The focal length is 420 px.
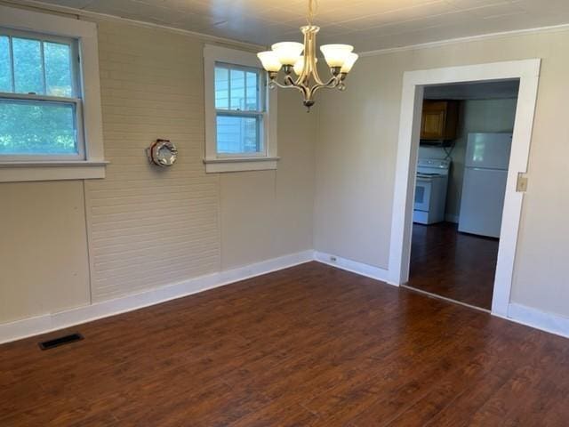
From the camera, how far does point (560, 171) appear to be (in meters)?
3.21

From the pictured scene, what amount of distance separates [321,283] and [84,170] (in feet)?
8.24

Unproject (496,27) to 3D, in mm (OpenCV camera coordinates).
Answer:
(1627, -1429, 3189)

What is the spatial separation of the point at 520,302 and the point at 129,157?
3.51 m

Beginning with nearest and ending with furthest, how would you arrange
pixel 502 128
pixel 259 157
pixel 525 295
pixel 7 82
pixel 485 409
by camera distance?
pixel 485 409
pixel 7 82
pixel 525 295
pixel 259 157
pixel 502 128

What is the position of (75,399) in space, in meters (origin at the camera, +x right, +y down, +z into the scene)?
(-1.22, 1.09, 2.43)

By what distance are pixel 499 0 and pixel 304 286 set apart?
9.60 ft

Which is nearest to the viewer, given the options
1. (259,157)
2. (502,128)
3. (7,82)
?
(7,82)

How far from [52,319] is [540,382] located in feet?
11.5

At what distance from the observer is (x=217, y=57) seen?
3.87 metres

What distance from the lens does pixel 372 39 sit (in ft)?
12.2

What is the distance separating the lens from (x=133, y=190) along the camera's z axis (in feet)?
11.6

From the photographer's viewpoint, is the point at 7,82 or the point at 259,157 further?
the point at 259,157

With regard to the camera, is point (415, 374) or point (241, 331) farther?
point (241, 331)

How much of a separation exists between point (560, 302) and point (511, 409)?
1316 mm

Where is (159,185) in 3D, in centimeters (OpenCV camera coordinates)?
(-111, -25, 368)

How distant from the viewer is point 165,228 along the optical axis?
3787 millimetres

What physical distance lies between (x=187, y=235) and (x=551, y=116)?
322 centimetres

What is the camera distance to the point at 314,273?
15.4 feet

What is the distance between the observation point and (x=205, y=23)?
334 centimetres

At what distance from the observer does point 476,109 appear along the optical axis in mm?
7035

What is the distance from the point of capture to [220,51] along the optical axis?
388cm

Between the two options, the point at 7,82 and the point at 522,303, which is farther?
the point at 522,303
